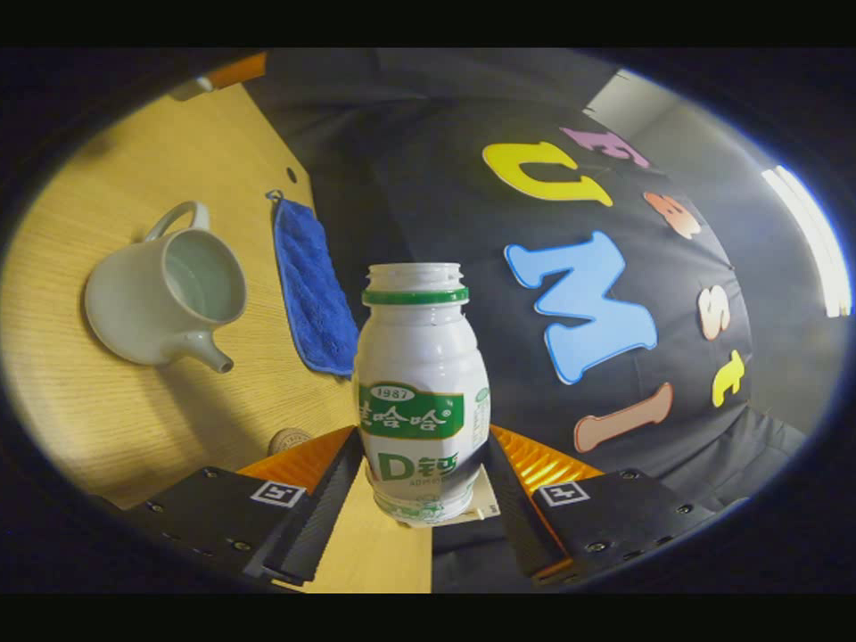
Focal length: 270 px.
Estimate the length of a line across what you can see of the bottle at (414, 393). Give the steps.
Real size ≈ 5.5 cm
Edges: (356, 400), (488, 386)
Apparent size = √((488 - 356)² + (400 - 386)²) = 133 px
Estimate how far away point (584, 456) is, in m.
0.484
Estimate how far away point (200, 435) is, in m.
0.129
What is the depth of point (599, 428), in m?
0.479
